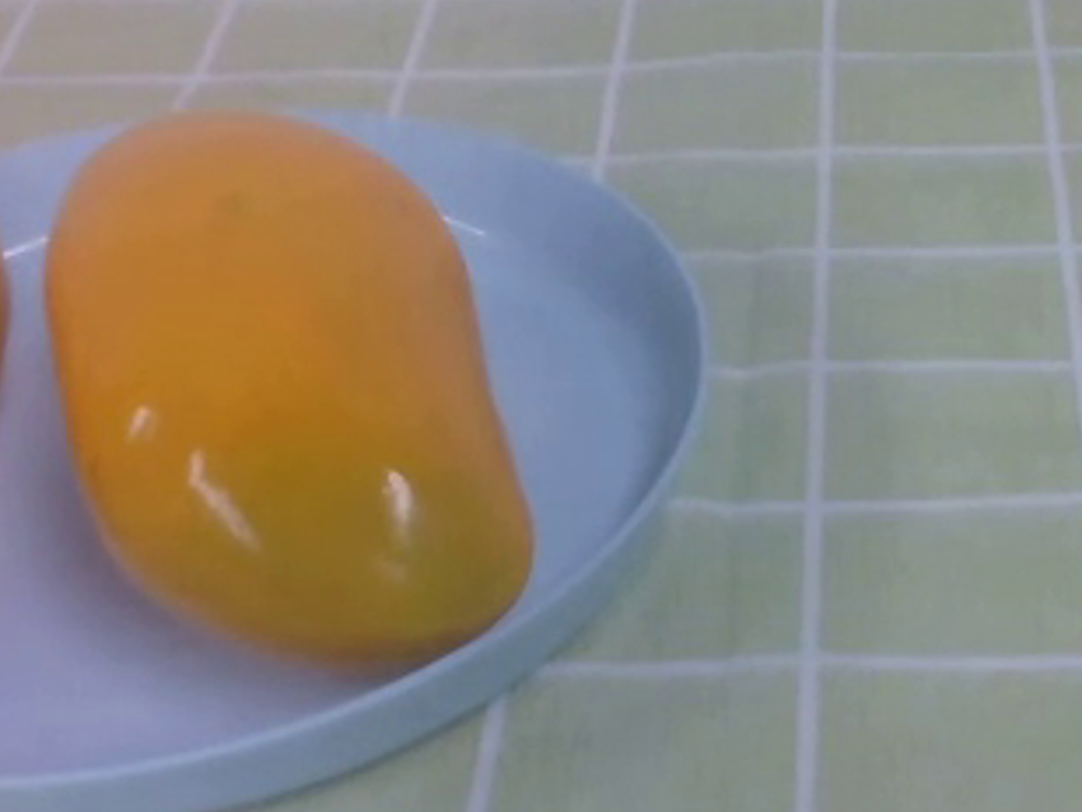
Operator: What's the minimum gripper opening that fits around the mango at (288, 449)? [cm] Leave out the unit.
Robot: 6.7
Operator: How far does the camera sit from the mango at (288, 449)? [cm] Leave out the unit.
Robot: 31.4
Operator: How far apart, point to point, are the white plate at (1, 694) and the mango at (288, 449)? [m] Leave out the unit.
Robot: 0.072
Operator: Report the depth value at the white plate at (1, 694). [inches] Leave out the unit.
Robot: 13.6
